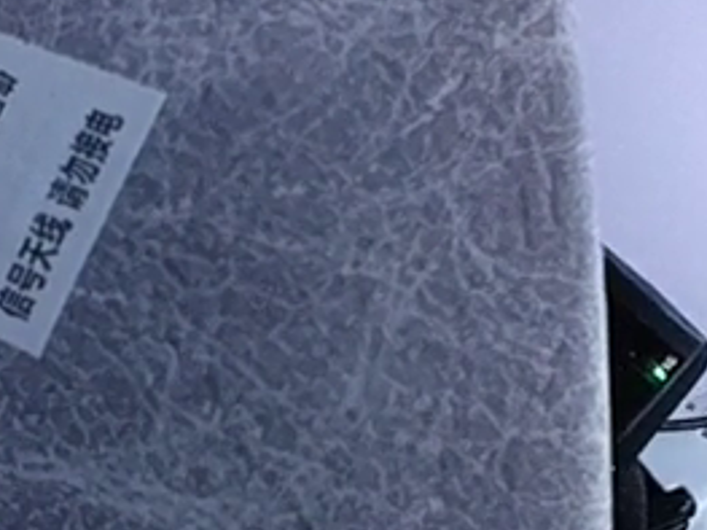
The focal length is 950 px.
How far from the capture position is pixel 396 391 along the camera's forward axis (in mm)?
76

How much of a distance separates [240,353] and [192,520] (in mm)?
14

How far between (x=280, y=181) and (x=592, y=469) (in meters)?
0.035

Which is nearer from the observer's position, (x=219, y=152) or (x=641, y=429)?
(x=219, y=152)

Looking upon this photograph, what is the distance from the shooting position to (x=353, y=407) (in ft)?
0.247

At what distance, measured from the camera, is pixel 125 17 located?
0.081 metres

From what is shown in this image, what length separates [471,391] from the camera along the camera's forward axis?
7.6 cm

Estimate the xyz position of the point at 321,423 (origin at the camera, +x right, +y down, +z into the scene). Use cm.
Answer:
(-0.2, 1.3, 7.5)

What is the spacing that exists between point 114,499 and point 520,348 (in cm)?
3.5

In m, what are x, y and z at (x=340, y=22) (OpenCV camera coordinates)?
(-0.001, -0.021, 0.082)

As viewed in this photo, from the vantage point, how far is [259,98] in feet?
0.262

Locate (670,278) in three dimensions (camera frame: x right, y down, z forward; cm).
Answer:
(25.4, 0.8, 73.5)

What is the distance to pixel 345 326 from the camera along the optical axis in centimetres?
7.6

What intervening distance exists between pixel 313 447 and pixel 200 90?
0.103ft

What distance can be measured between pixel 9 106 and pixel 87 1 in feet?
0.039

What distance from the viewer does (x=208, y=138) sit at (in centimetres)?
7.9

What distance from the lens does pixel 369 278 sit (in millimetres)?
77

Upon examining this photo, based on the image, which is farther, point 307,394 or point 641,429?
point 641,429

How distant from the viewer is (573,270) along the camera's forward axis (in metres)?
0.079

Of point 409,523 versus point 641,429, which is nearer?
point 409,523
